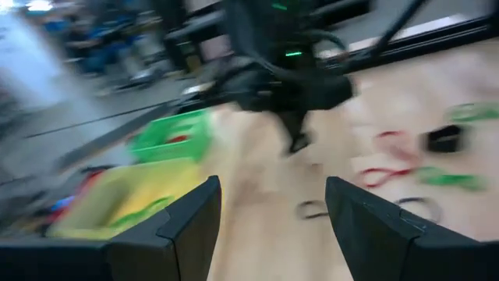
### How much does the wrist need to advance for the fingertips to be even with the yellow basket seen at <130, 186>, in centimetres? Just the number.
30.0

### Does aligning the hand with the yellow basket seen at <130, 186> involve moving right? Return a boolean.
false

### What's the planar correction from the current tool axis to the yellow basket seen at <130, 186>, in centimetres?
22.9 left and 17.3 down

